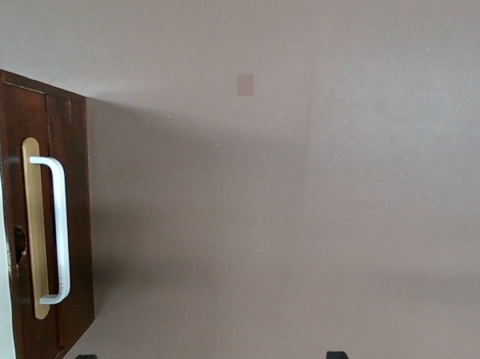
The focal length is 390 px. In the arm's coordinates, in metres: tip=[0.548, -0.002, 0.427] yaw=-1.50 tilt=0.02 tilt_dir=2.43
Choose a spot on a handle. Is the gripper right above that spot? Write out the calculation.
Handle: at (62, 229)
Where the gripper would land: (232, 201)
Gap right in the image ≈ -0.193 m
Gap up in the image ≈ -0.011 m
Image right, in the arm's axes = (cos(yaw), sin(yaw)) = (cos(-1.50), sin(-1.50)) = (0.071, -0.997)
Image up, in the arm's axes = (-sin(yaw), cos(yaw)) = (0.997, 0.071)
Move = gap right · image right + gap up · image up = -0.193 · (0.071, -0.997) + (-0.011) · (0.997, 0.071) = (-0.025, 0.192) m
Goal = tip + move = (0.548, -0.002) + (-0.025, 0.192) = (0.523, 0.190) m
Distance to move = √((-0.025)² + 0.192²) = 0.194 m
Lined up (within 0.02 m)? 0.194 ≥ 0.02, so no
